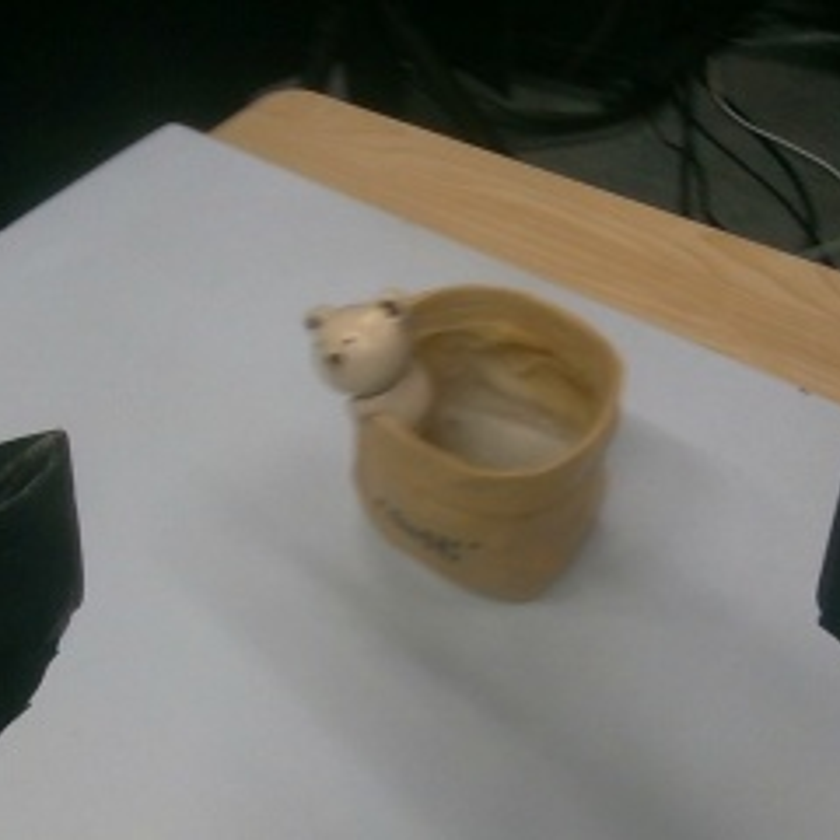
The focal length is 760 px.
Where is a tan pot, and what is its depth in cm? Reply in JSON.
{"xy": [477, 481], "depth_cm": 20.0}
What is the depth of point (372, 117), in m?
0.495
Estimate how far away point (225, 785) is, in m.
0.229
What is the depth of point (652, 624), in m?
0.242
